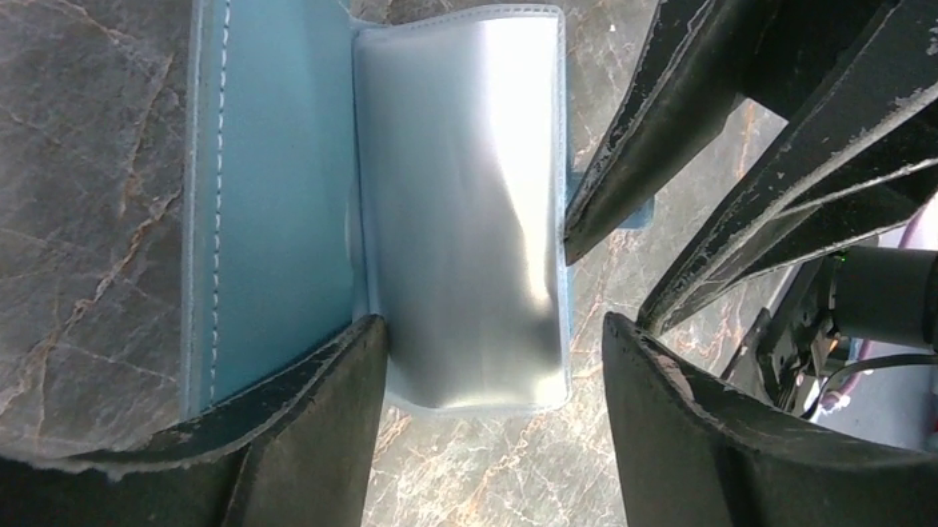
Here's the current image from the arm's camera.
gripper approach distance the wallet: 0.025 metres
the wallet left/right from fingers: Left by 0.028 metres
